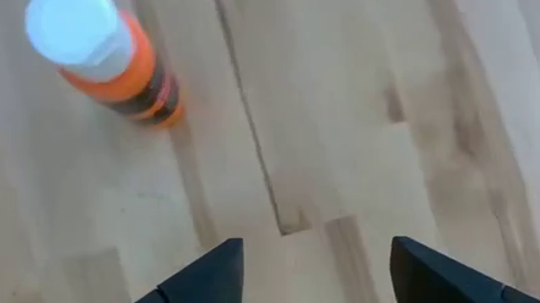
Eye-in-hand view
Q1. Distance and direction, both horizontal and vertical, from the gripper's aim to the white cap? Report lengths in centimetres.
A1. Left by 7.5 centimeters, then up by 5.9 centimeters

Q2. In the direction the gripper is pointing, how far off is the white cap? Report lengths in centimetres.
A2. 3.4 centimeters

